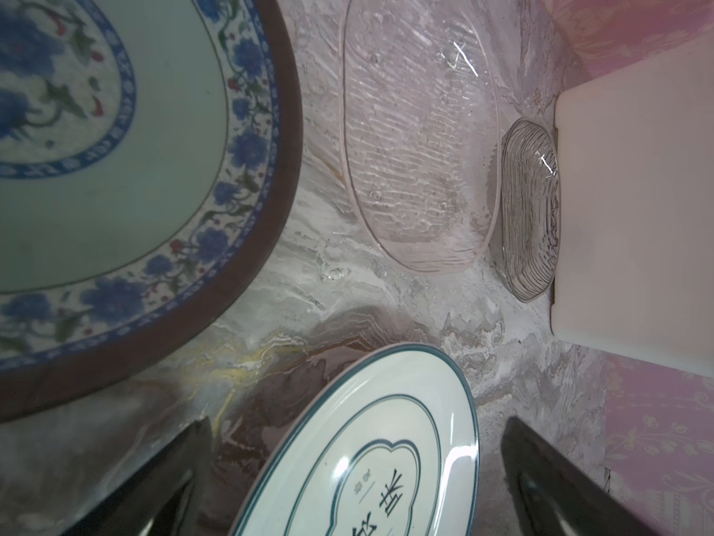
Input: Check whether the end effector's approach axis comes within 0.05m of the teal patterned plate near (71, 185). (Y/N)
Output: N.
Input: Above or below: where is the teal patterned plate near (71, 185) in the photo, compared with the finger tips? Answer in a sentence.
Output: In the photo, the teal patterned plate near (71, 185) is above the finger tips.
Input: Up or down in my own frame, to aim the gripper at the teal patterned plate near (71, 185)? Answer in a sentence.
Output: In the tool frame, the vertical direction toward the teal patterned plate near (71, 185) is up.
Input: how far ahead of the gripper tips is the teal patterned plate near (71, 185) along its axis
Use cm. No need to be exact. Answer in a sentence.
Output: For the fingertips to be even with the teal patterned plate near (71, 185), the arm must advance 2cm.
